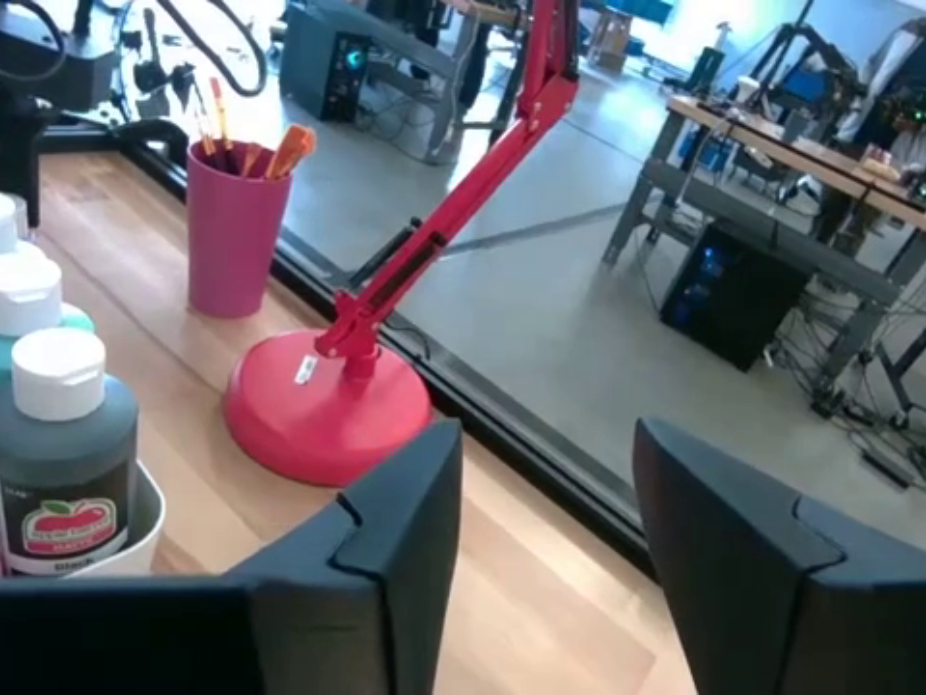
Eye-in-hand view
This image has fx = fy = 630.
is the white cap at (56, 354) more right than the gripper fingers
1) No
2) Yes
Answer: 1
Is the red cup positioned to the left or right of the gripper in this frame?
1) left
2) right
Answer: 1
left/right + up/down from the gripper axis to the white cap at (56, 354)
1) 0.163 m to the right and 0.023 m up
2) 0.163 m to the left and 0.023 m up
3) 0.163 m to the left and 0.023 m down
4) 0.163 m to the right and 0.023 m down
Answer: 3
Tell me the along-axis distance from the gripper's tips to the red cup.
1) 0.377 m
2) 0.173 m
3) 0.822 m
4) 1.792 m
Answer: 1
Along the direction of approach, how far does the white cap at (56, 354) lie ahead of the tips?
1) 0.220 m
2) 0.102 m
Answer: 2
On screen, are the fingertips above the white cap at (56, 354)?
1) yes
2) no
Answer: 2
